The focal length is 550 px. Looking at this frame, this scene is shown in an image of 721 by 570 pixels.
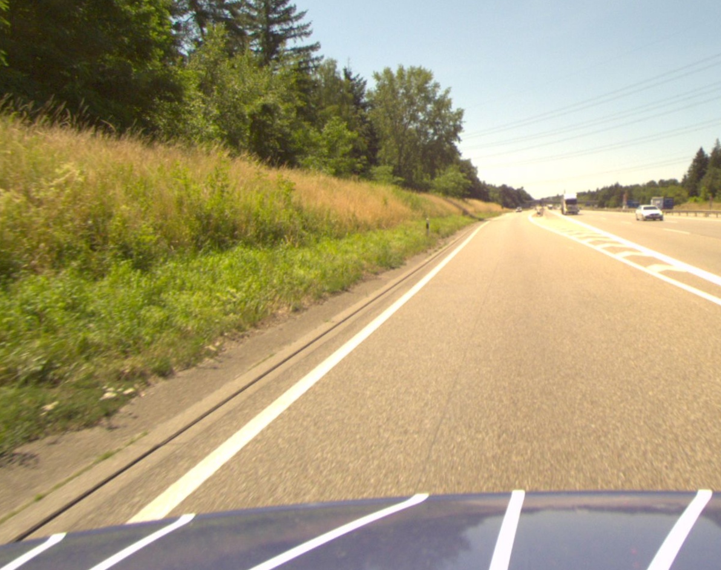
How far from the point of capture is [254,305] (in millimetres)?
8861

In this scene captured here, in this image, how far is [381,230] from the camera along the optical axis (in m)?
22.5

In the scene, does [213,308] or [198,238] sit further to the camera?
[198,238]

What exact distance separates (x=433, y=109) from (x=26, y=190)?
7340 cm

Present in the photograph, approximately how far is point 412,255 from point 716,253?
31.9ft

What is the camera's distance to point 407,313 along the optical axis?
909cm

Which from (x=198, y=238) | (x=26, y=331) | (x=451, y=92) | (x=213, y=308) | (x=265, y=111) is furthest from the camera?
(x=451, y=92)

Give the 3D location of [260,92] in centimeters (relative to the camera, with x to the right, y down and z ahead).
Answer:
(-442, -929, 2800)

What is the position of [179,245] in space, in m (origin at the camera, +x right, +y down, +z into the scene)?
(-2.70, -0.70, 10.05)

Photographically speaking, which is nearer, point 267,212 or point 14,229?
point 14,229

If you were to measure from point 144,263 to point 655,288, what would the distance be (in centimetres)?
832

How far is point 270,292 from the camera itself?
9.61 meters

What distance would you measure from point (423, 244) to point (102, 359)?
1654 centimetres

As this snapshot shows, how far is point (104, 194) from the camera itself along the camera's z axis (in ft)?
30.4

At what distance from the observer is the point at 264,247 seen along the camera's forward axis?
40.6 ft

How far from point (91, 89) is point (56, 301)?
47.3 feet

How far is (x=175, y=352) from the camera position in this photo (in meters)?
6.83

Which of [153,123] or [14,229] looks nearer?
[14,229]

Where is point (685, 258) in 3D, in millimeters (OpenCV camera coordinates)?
(9214, -636, 13959)

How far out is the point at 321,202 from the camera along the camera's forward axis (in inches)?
699

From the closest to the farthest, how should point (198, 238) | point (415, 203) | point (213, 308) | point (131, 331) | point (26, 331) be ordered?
point (26, 331) → point (131, 331) → point (213, 308) → point (198, 238) → point (415, 203)

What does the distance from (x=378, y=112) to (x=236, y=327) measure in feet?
241

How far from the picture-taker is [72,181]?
343 inches
